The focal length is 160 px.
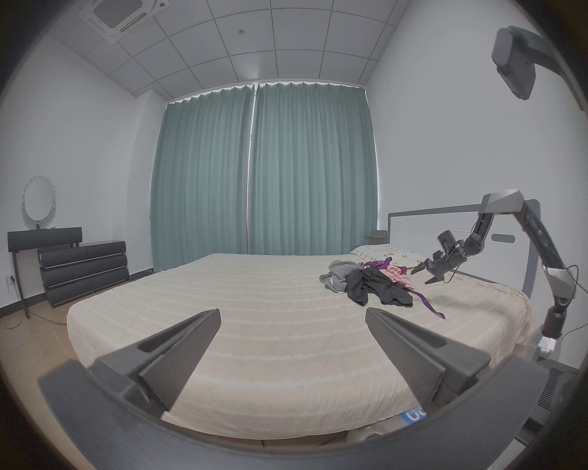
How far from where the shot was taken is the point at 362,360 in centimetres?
29.5

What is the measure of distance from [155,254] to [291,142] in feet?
8.637

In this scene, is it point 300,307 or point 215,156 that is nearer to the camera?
point 300,307

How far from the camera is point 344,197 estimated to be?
1.943 meters

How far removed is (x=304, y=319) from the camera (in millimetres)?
489

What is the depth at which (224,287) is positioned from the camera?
733mm

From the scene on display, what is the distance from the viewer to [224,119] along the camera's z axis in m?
1.849

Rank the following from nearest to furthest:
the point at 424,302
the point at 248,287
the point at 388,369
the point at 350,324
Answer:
the point at 388,369 < the point at 350,324 < the point at 424,302 < the point at 248,287

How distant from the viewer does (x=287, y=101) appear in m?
1.838

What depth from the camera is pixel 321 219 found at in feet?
6.409

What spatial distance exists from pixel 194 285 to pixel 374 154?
241.5cm

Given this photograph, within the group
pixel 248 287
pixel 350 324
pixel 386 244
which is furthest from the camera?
pixel 386 244

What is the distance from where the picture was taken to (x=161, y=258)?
6.599 ft

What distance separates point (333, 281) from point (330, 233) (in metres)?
1.296

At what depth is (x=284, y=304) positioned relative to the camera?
0.597 metres

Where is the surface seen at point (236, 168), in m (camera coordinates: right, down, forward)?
(-0.742, -0.861, 1.898)

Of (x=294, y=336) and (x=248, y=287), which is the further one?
(x=248, y=287)

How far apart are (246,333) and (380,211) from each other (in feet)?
6.625

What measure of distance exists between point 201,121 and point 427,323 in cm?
306.4

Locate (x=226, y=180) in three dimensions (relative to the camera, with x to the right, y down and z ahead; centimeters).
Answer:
(-87.4, -71.8, 191.1)

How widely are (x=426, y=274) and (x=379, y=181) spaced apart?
1.435m

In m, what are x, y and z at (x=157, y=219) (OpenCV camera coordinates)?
(-2.070, -0.242, 1.957)

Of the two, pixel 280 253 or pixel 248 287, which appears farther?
pixel 280 253
